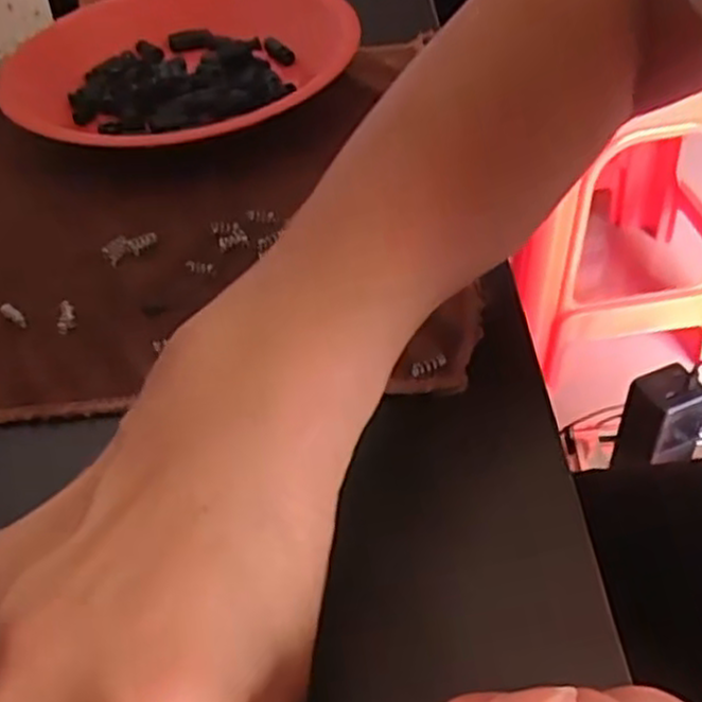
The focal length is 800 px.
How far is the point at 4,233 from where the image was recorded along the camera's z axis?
0.390m

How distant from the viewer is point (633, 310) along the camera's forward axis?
1214mm

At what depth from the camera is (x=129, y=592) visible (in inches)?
6.11

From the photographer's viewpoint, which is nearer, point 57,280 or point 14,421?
point 14,421

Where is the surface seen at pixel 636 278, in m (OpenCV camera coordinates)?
(0.558, -0.134, 1.603)

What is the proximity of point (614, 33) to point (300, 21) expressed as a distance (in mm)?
254

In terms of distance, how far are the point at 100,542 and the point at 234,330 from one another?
63 mm

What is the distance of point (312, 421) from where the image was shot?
0.640 ft

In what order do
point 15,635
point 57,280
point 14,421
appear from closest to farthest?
point 15,635
point 14,421
point 57,280

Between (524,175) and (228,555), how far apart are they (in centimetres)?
17.3

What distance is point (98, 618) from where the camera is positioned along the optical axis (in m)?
0.150

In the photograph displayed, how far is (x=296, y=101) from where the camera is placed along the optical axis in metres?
0.408

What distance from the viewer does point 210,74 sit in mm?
472

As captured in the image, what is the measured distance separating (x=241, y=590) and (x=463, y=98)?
6.53 inches

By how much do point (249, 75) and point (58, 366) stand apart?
0.218 meters

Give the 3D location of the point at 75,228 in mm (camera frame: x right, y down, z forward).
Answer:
(-128, -55, 378)

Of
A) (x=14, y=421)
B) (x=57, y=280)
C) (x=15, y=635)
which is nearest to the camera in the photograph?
(x=15, y=635)

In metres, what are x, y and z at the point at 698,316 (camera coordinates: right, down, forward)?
(0.529, -0.047, 1.245)

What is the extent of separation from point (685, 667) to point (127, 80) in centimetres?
43.6

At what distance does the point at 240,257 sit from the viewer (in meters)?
0.358

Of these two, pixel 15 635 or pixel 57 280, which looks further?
pixel 57 280

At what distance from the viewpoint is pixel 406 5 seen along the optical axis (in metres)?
0.596
